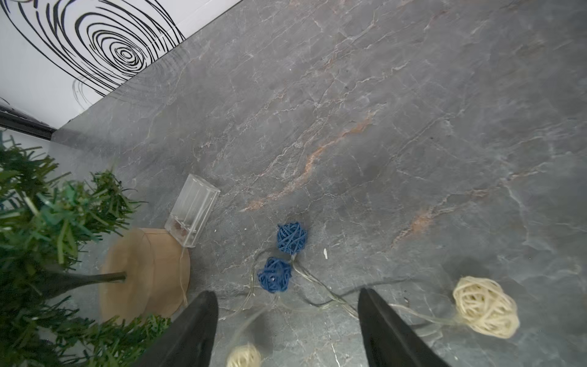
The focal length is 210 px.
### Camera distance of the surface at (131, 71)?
Approximately 0.491 m

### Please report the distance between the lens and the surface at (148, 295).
Approximately 0.217 m

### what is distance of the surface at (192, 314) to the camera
Approximately 0.076 m

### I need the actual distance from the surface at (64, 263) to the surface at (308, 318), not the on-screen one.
Approximately 0.188 m

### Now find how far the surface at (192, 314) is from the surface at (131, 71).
Approximately 0.611 m

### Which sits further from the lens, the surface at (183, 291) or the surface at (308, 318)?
The surface at (183, 291)

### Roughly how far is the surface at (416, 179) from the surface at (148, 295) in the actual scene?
Approximately 0.285 m

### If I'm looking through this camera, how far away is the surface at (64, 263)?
Approximately 0.133 m

